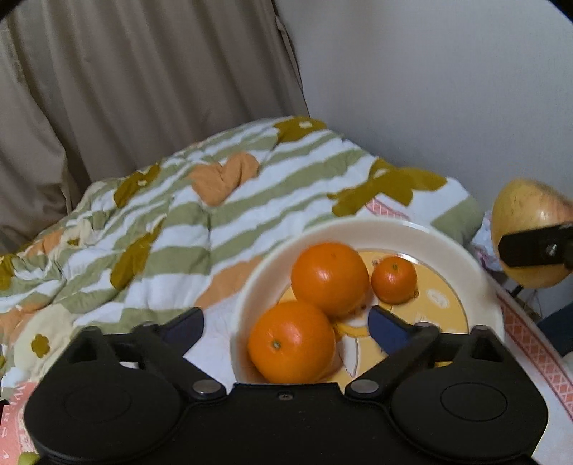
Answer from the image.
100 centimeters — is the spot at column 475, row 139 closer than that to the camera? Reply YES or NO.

YES

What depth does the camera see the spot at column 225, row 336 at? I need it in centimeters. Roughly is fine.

22 centimeters

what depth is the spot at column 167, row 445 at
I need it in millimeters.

40 millimeters

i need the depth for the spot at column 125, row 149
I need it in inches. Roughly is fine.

41 inches

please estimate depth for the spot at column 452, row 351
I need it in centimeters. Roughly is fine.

8 centimeters

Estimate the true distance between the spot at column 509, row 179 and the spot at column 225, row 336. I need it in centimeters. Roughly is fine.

68 centimeters

